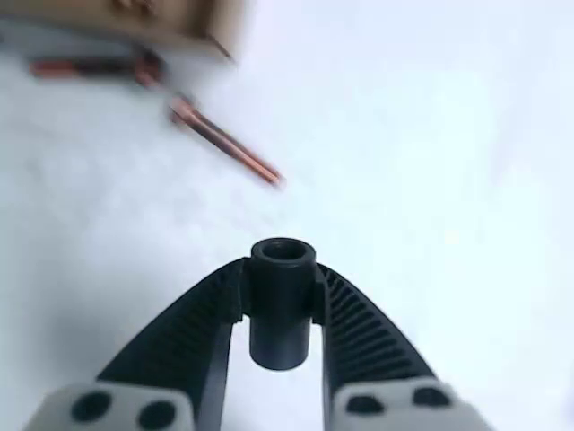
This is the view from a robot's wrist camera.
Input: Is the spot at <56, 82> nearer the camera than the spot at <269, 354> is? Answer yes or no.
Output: No
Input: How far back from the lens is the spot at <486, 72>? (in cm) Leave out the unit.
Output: 21.7
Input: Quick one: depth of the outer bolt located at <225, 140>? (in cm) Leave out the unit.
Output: 22.0
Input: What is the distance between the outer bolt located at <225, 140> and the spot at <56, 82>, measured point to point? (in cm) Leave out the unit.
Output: 10.2
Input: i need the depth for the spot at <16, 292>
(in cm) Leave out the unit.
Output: 25.7
